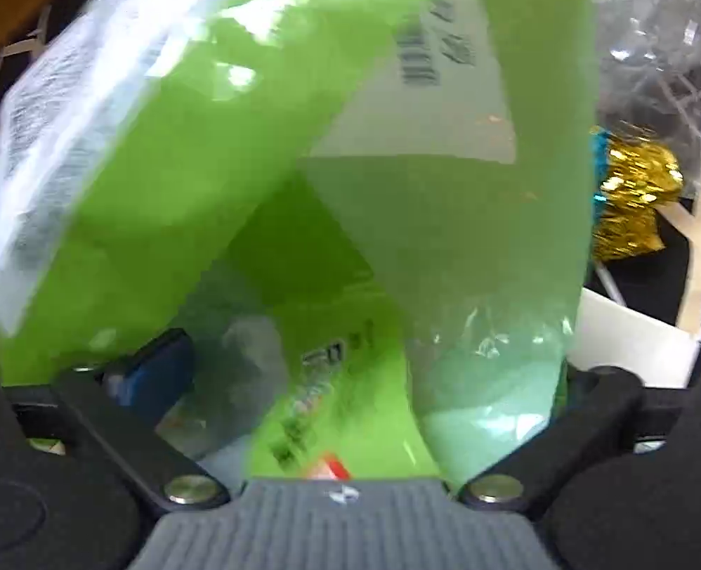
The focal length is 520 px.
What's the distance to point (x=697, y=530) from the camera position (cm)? ~5 cm
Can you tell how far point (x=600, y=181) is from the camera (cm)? ~14 cm
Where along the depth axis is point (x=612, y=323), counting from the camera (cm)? ~16 cm
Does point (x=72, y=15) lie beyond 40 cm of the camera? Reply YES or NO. NO
